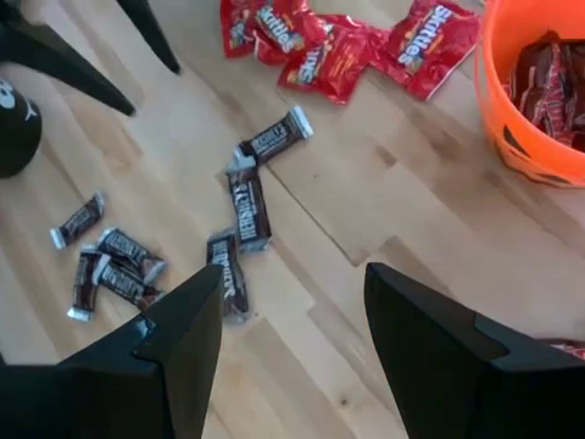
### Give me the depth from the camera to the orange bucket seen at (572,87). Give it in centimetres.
around 27.5 cm

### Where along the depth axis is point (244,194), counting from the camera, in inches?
around 14.2 in

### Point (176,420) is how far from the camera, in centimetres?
around 6.5 cm

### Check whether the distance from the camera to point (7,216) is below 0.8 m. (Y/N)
Y

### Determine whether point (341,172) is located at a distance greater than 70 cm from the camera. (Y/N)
N

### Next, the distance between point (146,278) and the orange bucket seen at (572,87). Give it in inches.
around 14.6 in

